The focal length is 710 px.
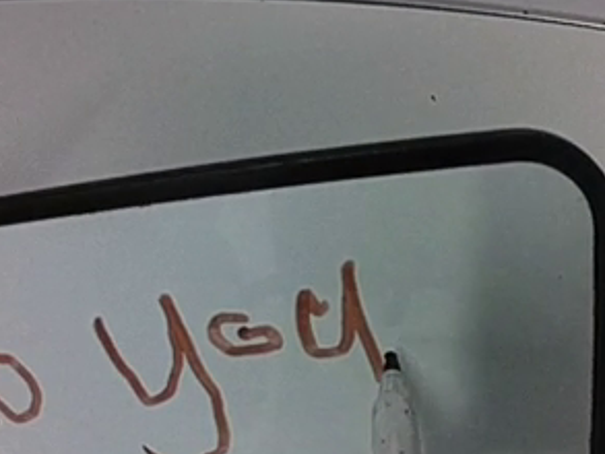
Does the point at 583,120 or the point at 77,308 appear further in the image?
the point at 583,120

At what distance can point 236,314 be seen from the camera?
147 millimetres

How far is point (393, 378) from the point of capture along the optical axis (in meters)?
0.136

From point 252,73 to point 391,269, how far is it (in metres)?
0.375

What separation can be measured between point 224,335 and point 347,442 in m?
0.037

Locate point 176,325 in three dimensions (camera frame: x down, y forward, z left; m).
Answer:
(0.021, 0.150, 0.027)

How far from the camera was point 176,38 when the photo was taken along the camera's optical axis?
1.788 feet

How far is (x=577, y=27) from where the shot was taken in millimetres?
474

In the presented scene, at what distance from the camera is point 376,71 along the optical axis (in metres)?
0.470

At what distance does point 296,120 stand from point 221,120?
2.03 inches

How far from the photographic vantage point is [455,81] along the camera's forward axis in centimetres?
45.1

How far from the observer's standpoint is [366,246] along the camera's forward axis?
13.9 centimetres

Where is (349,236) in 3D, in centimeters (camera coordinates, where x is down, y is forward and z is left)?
(0.2, 13.9, -0.9)

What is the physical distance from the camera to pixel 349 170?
0.135 metres

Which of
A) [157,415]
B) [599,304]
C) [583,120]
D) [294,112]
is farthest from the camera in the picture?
[294,112]

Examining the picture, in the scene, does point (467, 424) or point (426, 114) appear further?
point (426, 114)
